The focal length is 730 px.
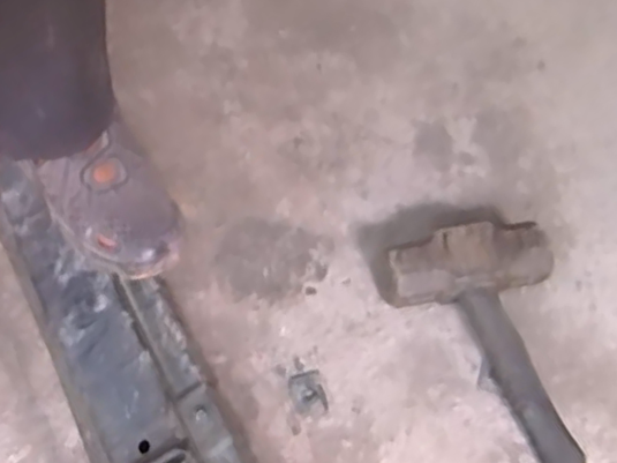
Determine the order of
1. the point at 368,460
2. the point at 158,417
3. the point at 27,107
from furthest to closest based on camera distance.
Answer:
the point at 368,460, the point at 158,417, the point at 27,107

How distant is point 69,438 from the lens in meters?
0.630

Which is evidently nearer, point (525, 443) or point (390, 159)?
point (525, 443)

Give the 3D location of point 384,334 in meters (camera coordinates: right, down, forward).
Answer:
(0.072, 0.101, 0.723)

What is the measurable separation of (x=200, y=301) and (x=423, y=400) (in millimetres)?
230

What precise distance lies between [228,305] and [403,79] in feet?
1.199

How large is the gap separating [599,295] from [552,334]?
7.4 cm

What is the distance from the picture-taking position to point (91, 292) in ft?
2.056

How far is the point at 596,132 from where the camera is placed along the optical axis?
88.6cm

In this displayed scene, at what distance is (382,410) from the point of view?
2.230 ft

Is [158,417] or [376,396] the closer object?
[158,417]

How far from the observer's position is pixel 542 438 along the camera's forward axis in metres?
0.666

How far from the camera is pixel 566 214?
818mm

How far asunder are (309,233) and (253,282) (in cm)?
8.2

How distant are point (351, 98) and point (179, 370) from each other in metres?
0.413

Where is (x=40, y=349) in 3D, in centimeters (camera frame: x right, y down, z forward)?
(-25.7, 11.3, 67.1)

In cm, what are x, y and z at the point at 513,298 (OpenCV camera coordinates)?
(19.8, 6.7, 75.2)

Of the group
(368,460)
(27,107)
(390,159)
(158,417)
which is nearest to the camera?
(27,107)

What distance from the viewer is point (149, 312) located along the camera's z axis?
0.625m

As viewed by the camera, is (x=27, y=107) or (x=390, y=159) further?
(x=390, y=159)

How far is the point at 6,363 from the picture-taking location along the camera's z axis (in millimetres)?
657

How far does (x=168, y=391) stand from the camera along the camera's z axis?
585mm

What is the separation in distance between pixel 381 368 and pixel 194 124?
345mm
